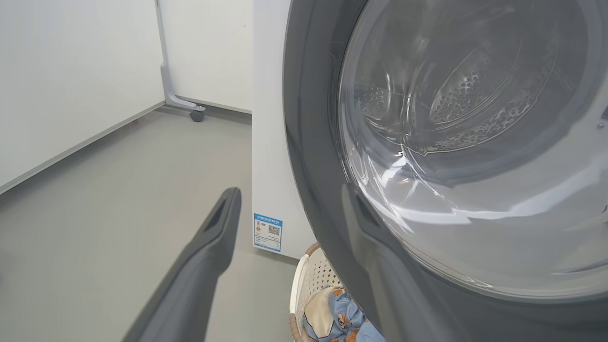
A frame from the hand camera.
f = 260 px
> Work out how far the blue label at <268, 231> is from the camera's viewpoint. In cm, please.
The camera is separated from the blue label at <268, 231> by 57.1 cm.
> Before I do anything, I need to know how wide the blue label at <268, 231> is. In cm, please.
Side to side, the width of the blue label at <268, 231> is about 6.4 cm.
